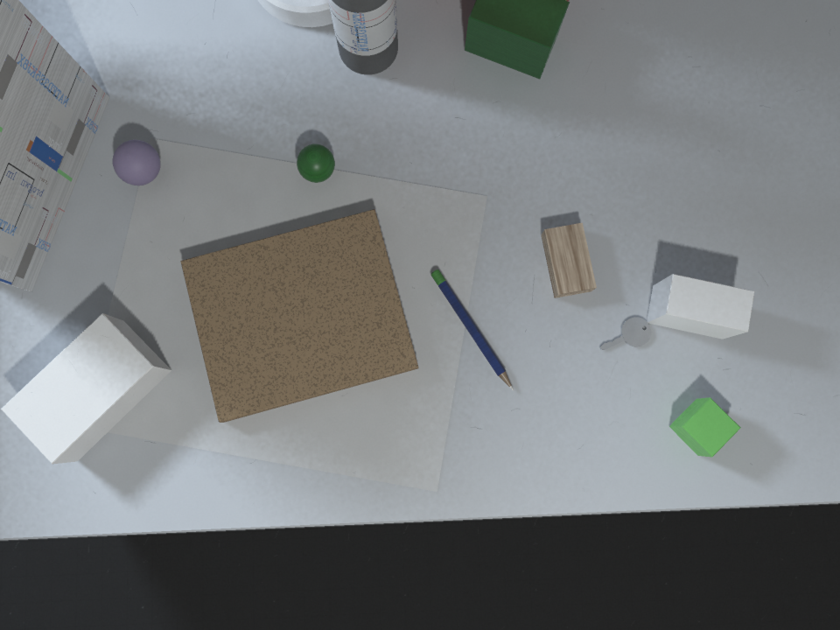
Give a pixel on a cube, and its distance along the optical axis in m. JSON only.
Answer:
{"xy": [704, 427], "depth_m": 0.674}

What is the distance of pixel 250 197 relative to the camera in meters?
0.74

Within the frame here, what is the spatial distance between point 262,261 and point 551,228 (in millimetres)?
272

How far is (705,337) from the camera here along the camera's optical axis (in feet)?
2.37

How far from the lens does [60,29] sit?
76.5 cm

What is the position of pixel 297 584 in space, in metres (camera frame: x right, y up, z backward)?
(-0.250, -0.549, -1.551)

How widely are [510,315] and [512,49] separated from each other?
25.3cm

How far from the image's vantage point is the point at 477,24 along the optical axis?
70.8 cm

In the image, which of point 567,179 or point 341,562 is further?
point 341,562

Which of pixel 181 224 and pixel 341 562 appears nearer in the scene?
pixel 181 224

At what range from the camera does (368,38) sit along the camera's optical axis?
0.69 metres

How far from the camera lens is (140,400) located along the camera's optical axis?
709 mm

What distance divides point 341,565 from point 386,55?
3.700 ft

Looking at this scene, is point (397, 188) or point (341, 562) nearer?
point (397, 188)

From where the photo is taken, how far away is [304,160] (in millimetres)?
710

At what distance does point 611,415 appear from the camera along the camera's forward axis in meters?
0.71

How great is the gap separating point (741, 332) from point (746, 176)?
0.563ft

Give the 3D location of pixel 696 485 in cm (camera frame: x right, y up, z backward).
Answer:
(25.5, -15.7, -70.3)

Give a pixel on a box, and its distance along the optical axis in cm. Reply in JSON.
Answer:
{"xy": [86, 390], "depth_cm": 66.1}
